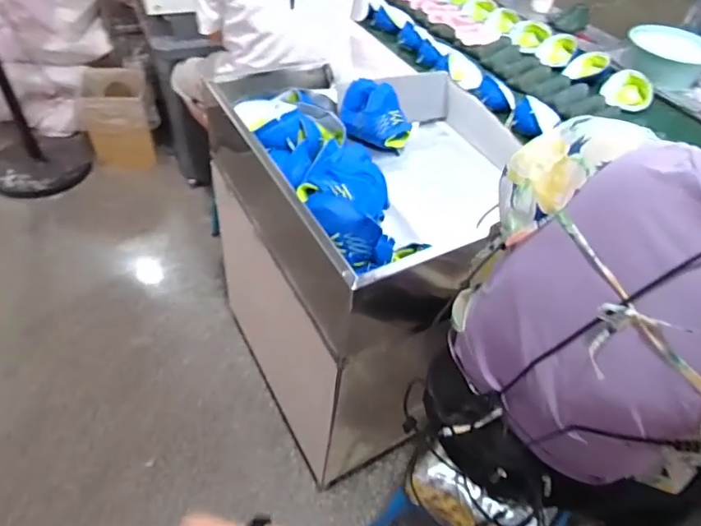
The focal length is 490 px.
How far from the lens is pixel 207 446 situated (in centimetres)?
144.7

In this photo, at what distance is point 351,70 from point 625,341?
130.2 centimetres

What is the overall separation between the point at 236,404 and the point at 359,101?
3.244 feet

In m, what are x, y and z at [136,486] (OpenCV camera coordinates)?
(-0.598, 0.624, 1.359)

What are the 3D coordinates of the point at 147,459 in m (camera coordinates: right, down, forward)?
(-0.586, 0.566, 1.408)

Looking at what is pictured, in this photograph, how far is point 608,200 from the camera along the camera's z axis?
21.67 inches

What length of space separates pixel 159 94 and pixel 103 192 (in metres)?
0.524

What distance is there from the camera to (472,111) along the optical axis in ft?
4.584

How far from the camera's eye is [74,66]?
2090 millimetres

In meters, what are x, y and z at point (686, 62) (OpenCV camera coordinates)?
(1.371, -0.817, 1.986)

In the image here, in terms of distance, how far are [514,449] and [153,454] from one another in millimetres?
1104

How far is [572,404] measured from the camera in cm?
61.4

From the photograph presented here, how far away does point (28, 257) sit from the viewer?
186.2 centimetres

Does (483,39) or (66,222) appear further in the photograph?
(66,222)

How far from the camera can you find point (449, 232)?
153.1 centimetres

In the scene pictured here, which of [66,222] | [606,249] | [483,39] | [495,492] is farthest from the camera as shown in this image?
[66,222]

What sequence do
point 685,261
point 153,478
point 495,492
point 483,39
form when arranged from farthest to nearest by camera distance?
1. point 483,39
2. point 153,478
3. point 495,492
4. point 685,261

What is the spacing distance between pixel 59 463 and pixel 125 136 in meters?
1.394

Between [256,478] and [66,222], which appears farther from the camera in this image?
[66,222]

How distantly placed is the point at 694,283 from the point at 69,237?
2129mm

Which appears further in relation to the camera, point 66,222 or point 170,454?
point 66,222

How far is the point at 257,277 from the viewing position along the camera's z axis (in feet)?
4.521

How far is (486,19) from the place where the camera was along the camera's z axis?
6.873 feet
